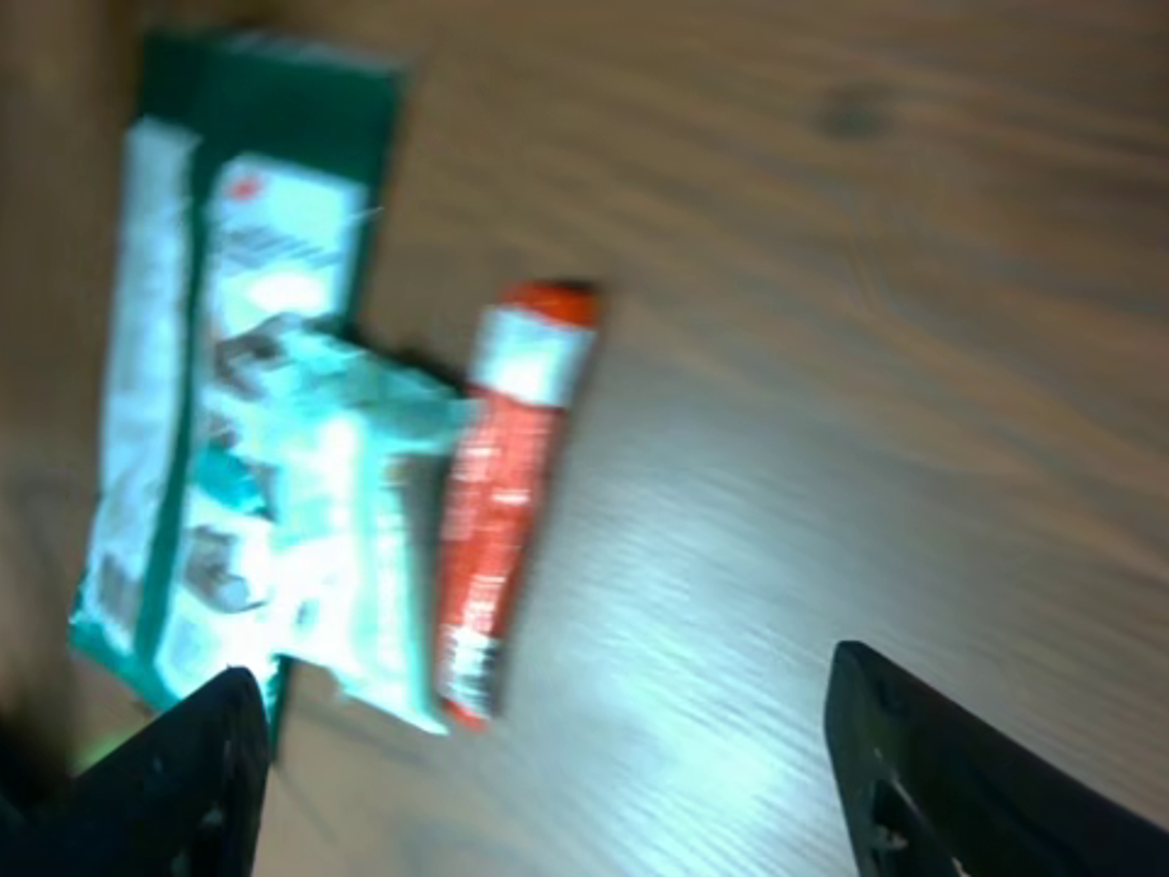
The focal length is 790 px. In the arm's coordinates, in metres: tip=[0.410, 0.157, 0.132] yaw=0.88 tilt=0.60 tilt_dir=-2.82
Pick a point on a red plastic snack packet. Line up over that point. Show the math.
Red plastic snack packet: pixel (541, 325)
Where the gripper would land: (790, 505)
Gap right in the picture ≈ -0.074 m
Gap up in the picture ≈ 0.050 m
Picture right, in the arm's axes = (cos(yaw), sin(yaw)) = (cos(0.88), sin(0.88)) = (0.637, 0.771)
Picture up, in the arm's axes = (-sin(yaw), cos(yaw)) = (-0.771, 0.637)
Move = gap right × picture right + gap up × picture up = -0.074 × (0.637, 0.771) + 0.050 × (-0.771, 0.637) = (-0.086, -0.025) m
New position = tip + move = (0.410, 0.157) + (-0.086, -0.025) = (0.324, 0.132) m
Length of the move = √((-0.086)² + (-0.025)²) = 0.090 m
Already lined up (within 0.02 m)? 0.090 ≥ 0.02, so no
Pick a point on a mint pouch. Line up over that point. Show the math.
Mint pouch: pixel (259, 135)
Where the gripper would land: (790, 505)
Gap right in the picture ≈ -0.192 m
Gap up in the picture ≈ 0.120 m
Picture right, in the arm's axes = (cos(yaw), sin(yaw)) = (cos(0.88), sin(0.88)) = (0.637, 0.771)
Picture up, in the arm's axes = (-sin(yaw), cos(yaw)) = (-0.771, 0.637)
Move = gap right × picture right + gap up × picture up = -0.192 × (0.637, 0.771) + 0.120 × (-0.771, 0.637) = (-0.215, -0.072) m
New position = tip + move = (0.410, 0.157) + (-0.215, -0.072) = (0.195, 0.085) m
Length of the move = √((-0.215)² + (-0.072)²) = 0.227 m
Already lined up (within 0.02 m)? 0.227 ≥ 0.02, so no
